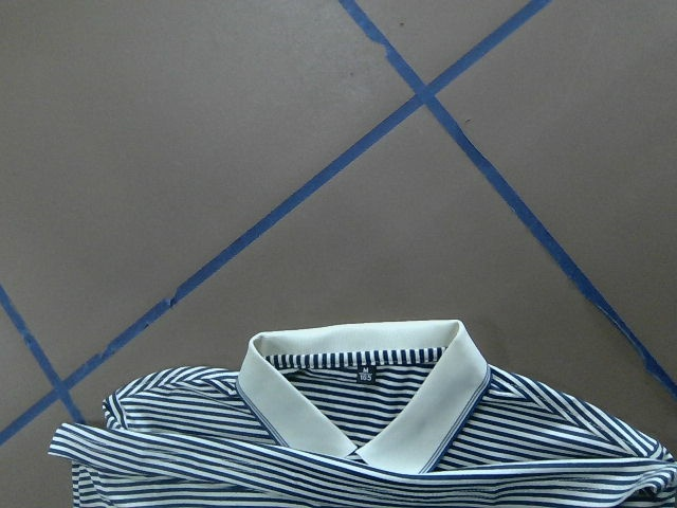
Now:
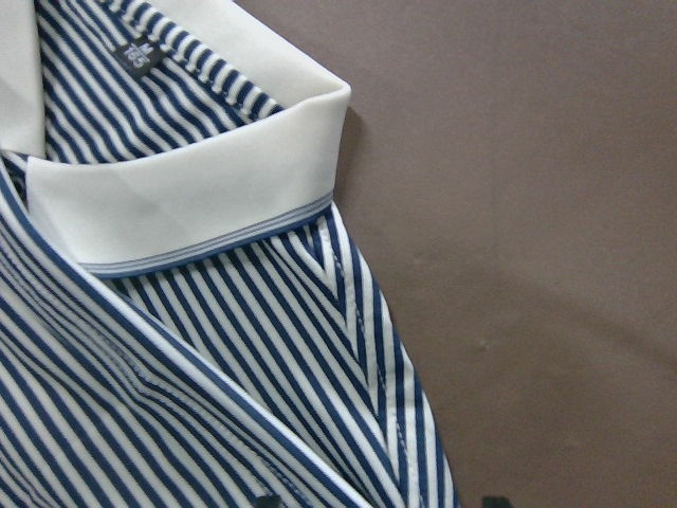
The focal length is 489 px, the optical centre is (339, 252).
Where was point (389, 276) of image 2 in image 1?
out of view
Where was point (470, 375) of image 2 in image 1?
out of view
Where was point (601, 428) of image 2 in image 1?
out of view
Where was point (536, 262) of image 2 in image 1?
out of view
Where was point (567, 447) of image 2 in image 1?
out of view
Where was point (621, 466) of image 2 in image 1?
out of view
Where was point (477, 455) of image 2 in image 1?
out of view
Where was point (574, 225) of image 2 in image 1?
out of view
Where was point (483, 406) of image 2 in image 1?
out of view
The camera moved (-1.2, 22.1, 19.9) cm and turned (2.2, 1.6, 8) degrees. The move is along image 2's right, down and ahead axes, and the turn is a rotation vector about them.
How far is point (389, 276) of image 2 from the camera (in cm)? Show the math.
Match in image 1: out of view, so can't triangulate
Depth ≈ 17.1 cm
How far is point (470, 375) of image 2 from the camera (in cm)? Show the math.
Match in image 1: out of view, so can't triangulate
Depth ≈ 16.5 cm
